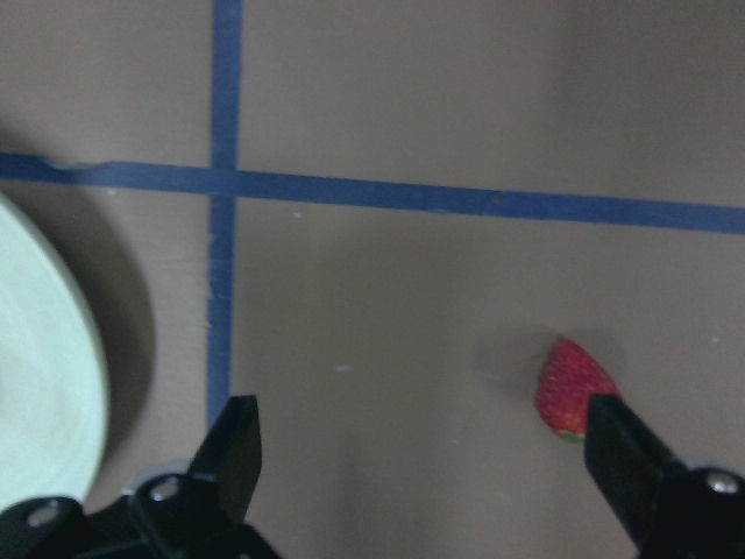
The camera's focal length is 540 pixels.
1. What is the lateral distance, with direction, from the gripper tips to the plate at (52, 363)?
left: 13.9 centimeters
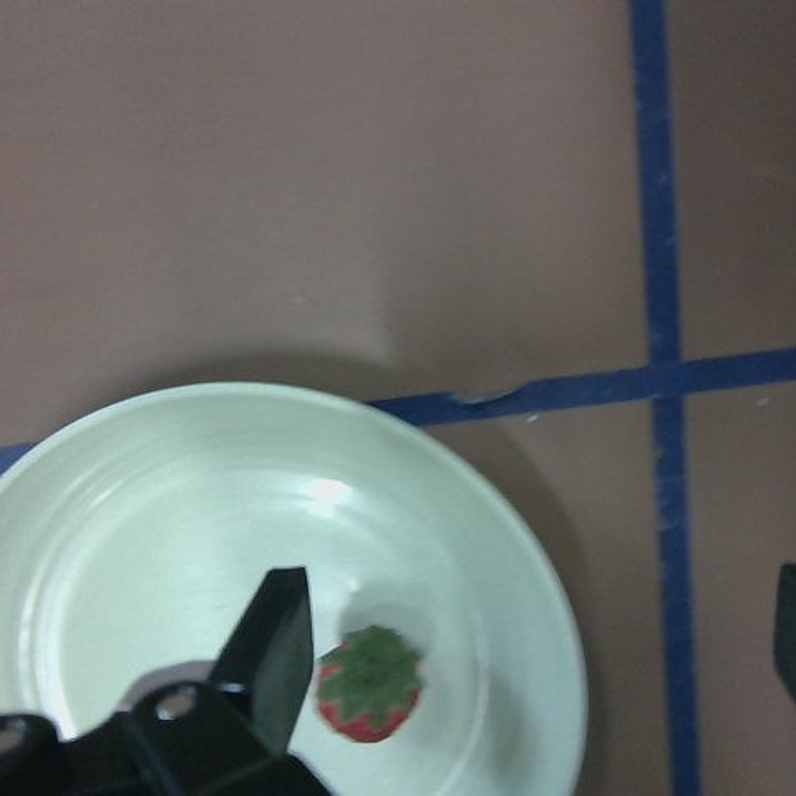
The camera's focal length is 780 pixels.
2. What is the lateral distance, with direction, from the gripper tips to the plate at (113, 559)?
left: 12.7 centimeters
